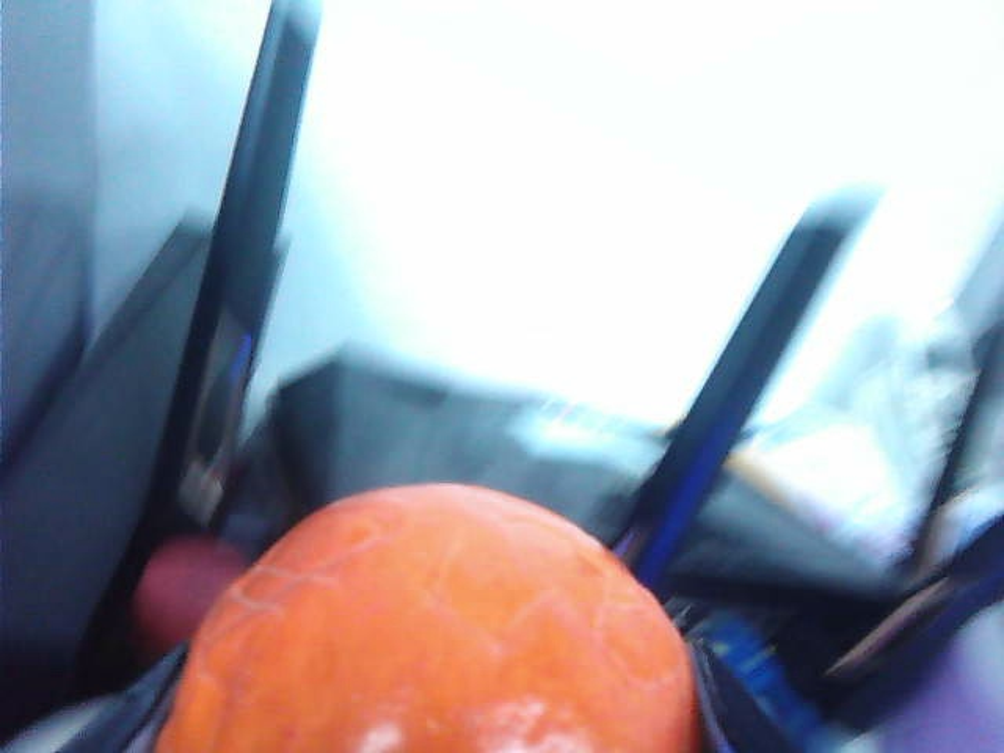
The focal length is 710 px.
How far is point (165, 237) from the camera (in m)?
0.427
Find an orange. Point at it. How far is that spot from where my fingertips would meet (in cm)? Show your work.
Where the fingertips would meet: pixel (444, 651), depth: about 9.6 cm
Orange: pixel (432, 629), depth: about 7.8 cm
Ahead = object depth - fingertip depth = 7.8 - 9.6 = -1.8 cm
Right of the fingertips: about 0.0 cm
Down from the fingertips: about -0.9 cm
Total distance = sqrt(ahead^2 + right^2 + down^2) = sqrt((-1.8)^2 + 0.0^2 + (-0.9)^2) = 2.0 cm
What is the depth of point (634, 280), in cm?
50.0
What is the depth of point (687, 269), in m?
0.503
